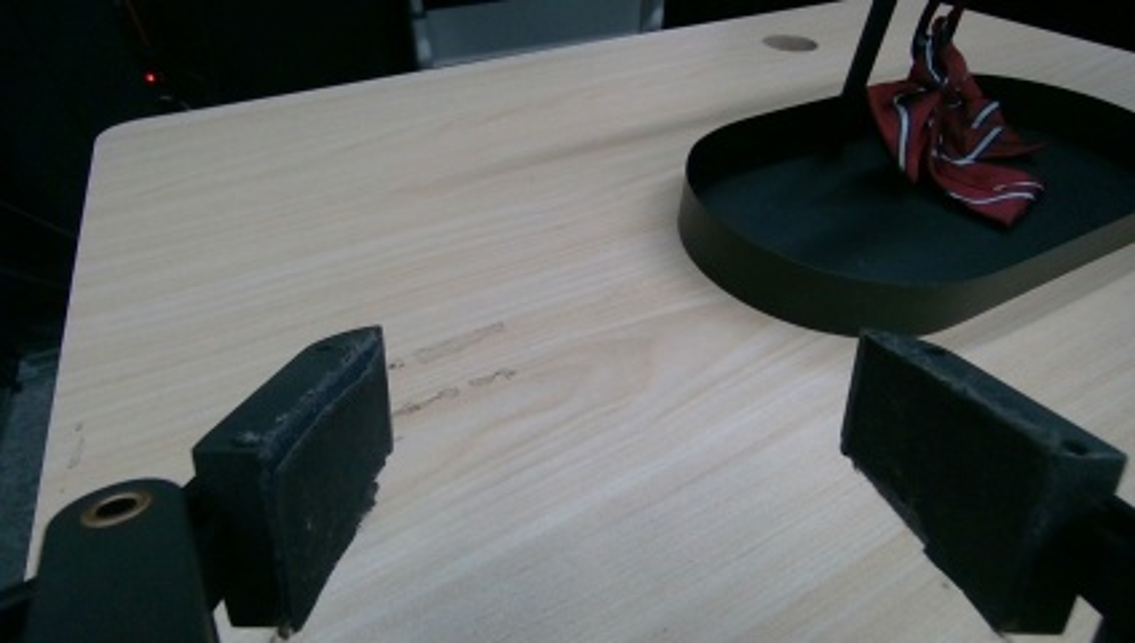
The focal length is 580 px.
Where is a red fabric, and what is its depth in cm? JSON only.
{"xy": [943, 127], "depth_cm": 33.5}
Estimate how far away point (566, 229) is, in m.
0.309
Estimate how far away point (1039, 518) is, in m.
0.064
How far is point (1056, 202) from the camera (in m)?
0.325
